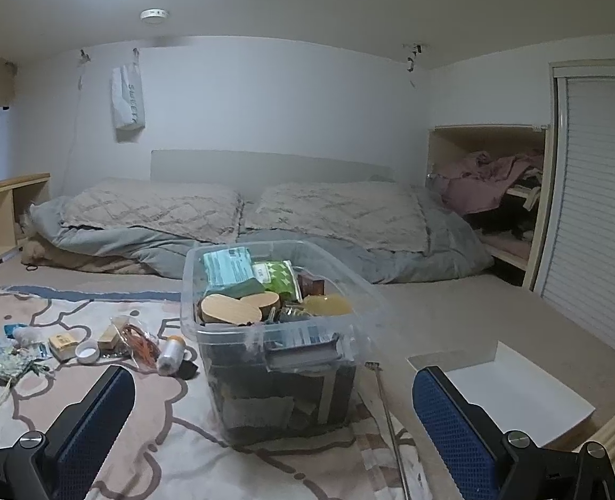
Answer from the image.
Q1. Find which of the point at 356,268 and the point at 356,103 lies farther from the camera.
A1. The point at 356,103.

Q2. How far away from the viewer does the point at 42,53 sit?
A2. 0.989 m.

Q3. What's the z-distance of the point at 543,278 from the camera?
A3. 0.943 m.

